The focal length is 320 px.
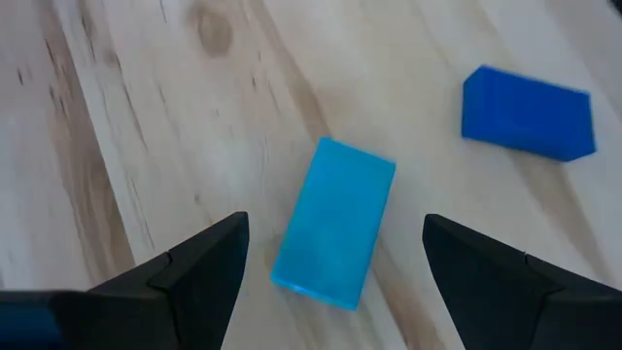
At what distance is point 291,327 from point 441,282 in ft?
0.214

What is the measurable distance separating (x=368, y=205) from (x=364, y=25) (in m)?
0.106

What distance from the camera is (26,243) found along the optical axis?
12.2 centimetres

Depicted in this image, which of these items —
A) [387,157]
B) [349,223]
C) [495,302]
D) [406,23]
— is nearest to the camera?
[495,302]

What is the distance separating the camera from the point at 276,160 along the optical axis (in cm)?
14.6

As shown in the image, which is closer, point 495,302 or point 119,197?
point 495,302

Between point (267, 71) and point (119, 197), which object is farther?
point (267, 71)

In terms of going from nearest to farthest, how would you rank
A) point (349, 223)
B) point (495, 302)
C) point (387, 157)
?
point (495, 302) → point (349, 223) → point (387, 157)

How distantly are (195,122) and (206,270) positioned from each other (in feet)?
0.311

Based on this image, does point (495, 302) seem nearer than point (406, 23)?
Yes

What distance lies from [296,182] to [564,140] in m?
0.131

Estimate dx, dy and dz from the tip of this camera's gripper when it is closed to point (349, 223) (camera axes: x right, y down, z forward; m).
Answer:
(0.004, -0.001, 0.016)

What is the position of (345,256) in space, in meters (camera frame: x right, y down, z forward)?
(0.013, 0.030, 0.122)

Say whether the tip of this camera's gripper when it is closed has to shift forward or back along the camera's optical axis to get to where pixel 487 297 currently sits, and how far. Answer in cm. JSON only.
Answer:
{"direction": "back", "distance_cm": 3.6}

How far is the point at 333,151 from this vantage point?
0.133m

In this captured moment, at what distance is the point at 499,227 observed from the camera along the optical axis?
5.99 inches

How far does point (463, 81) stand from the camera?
6.80 inches

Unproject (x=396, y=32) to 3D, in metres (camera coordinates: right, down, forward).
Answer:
(0.047, -0.081, 0.176)

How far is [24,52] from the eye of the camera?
0.142m

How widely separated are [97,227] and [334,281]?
9.8cm

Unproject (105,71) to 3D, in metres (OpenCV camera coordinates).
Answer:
(-0.097, -0.050, 0.145)

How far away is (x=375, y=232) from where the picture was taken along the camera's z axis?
12.6 cm

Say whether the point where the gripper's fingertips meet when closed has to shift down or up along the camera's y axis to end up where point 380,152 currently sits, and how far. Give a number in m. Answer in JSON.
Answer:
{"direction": "up", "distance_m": 0.032}

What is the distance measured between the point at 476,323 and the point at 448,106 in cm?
12.0

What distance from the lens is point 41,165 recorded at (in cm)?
13.1

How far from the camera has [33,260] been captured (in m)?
0.121

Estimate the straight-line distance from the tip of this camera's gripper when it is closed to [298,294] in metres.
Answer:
0.040
